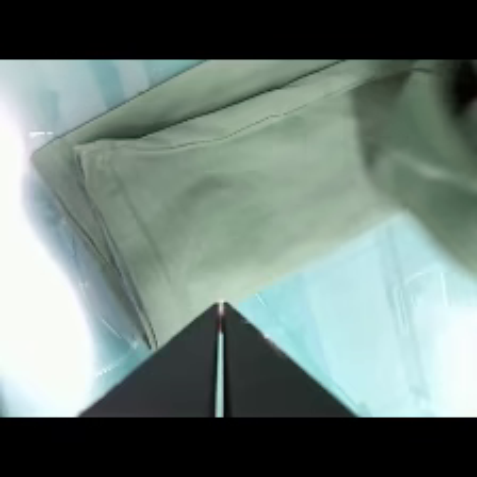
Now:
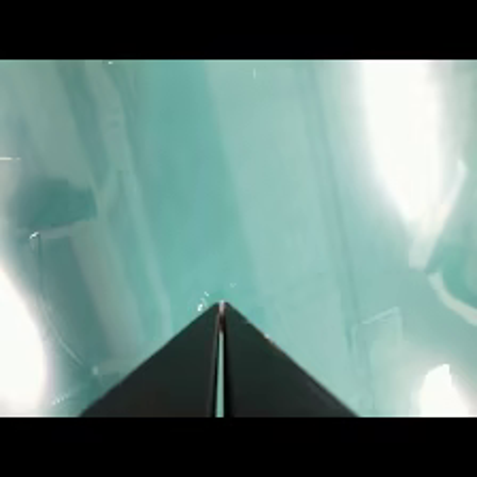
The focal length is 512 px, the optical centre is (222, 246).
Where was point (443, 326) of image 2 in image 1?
out of view
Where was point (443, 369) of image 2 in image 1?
out of view
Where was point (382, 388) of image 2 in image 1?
[428, 359]
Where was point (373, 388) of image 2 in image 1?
[418, 359]
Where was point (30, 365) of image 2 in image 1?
[61, 355]
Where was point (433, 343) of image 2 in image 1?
out of view
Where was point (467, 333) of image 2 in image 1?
out of view
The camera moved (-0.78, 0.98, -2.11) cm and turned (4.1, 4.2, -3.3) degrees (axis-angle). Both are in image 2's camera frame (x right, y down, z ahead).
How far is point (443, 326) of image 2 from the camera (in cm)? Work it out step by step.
Same point in image 1: out of view, so can't triangulate
Depth ~ 51.8 cm
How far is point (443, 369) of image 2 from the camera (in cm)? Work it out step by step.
Same point in image 1: out of view, so can't triangulate
Depth ~ 53.1 cm
